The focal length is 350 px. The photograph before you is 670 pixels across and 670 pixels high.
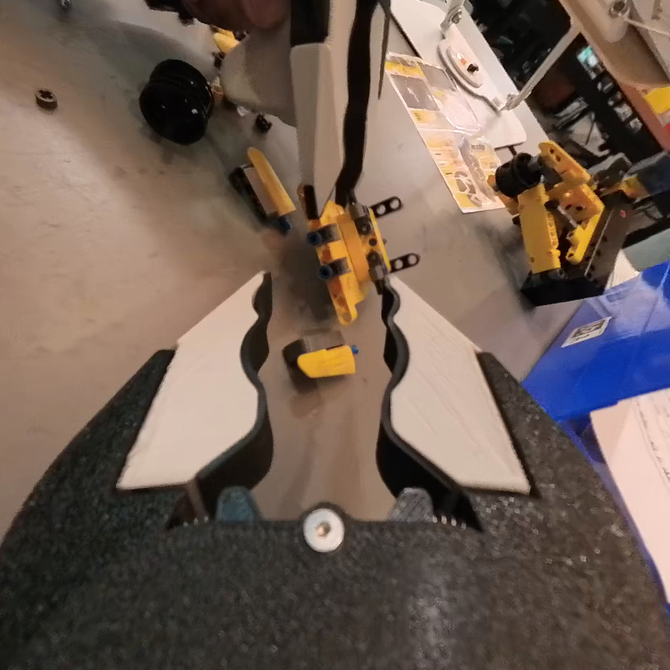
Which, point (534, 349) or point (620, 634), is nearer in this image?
point (620, 634)

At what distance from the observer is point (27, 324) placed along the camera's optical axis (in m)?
0.120

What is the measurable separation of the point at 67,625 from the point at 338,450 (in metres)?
0.130

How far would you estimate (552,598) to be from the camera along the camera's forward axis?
0.048 metres

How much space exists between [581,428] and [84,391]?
0.293 meters

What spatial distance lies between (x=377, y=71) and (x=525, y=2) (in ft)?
6.766

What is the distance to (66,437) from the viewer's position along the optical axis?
0.384 feet

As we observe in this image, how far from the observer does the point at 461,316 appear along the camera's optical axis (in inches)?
10.06

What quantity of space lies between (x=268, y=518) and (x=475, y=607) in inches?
4.45

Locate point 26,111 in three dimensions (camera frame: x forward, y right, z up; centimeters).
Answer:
(13.9, -13.1, 9.5)

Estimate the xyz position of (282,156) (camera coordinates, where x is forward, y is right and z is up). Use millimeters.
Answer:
(210, -34, 114)

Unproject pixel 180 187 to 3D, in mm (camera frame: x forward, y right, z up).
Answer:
(167, -78, 74)

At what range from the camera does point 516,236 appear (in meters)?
0.348

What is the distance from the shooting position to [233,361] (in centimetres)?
8.9

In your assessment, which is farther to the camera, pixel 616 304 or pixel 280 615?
pixel 616 304

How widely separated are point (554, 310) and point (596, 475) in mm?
321

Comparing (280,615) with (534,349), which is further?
(534,349)

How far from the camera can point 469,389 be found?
0.083m

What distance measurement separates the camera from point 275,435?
155 millimetres

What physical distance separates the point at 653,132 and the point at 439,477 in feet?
5.744

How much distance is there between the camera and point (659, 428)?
271 millimetres
